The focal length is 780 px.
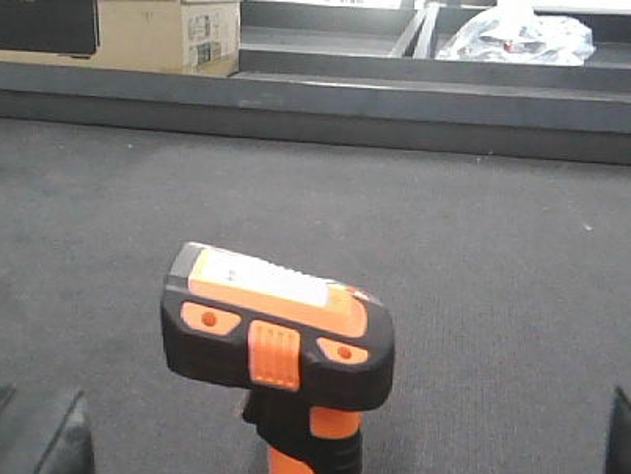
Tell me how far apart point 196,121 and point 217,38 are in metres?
0.18

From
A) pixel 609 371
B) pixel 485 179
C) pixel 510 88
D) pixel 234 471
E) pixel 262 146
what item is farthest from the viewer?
pixel 510 88

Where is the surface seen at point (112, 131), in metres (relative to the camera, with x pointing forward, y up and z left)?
(1.018, 0.138, 0.263)

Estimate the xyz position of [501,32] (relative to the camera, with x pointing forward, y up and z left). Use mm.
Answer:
(1602, 428, -388)

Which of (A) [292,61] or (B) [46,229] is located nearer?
(B) [46,229]

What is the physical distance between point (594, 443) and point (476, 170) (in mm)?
455

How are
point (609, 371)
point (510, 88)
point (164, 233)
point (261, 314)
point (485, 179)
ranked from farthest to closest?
point (510, 88), point (485, 179), point (164, 233), point (609, 371), point (261, 314)

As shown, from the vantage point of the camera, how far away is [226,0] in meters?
1.14

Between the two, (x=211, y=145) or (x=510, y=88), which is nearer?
(x=211, y=145)

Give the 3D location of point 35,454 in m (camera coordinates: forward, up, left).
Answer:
(0.093, -0.026, 0.033)

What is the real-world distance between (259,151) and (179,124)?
125 mm

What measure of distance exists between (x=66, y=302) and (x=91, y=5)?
19.06 inches

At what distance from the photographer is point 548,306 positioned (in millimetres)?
642

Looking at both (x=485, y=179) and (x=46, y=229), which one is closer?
(x=46, y=229)

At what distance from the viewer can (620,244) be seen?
737mm

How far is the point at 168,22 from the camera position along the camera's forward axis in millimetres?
984

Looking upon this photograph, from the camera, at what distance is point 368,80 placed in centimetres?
118.4

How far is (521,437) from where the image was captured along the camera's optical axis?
0.50 m

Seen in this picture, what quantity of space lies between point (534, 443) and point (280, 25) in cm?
158.9

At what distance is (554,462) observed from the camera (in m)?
0.48

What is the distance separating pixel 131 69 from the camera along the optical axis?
3.243ft

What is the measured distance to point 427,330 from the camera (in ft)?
2.02

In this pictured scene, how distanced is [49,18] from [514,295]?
0.70 metres
